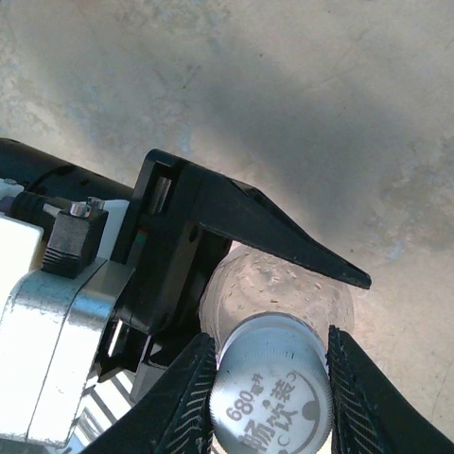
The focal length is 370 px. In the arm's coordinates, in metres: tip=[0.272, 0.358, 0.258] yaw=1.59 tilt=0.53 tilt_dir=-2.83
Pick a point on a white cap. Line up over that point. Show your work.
White cap: at (270, 397)
Going straight down, the gripper lands at: (272, 351)
Error right in the picture ≈ 0.002 m
Error up in the picture ≈ -0.006 m
Picture right, in the arm's axes = (cos(yaw), sin(yaw)) = (cos(1.59), sin(1.59)) = (-0.019, 1.000)
Picture up, in the arm's axes = (-sin(yaw), cos(yaw)) = (-1.000, -0.019)
Move = error right × picture right + error up × picture up = 0.002 × (-0.019, 1.000) + (-0.006) × (-1.000, -0.019) = (0.006, 0.002) m
Goal = tip + move = (0.272, 0.358) + (0.006, 0.002) = (0.278, 0.360) m
Length of the move = √(0.006² + 0.002²) = 0.006 m
Lined up already (within 0.02 m)? 0.006 < 0.02, so yes
